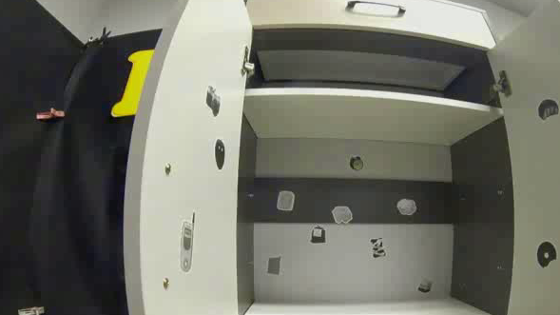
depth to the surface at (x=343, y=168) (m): 0.720
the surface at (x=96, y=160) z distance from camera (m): 0.859
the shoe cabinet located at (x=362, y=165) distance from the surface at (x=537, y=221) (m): 0.440
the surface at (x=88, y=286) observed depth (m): 0.716
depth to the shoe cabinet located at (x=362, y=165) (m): 0.719
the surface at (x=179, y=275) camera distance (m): 0.231
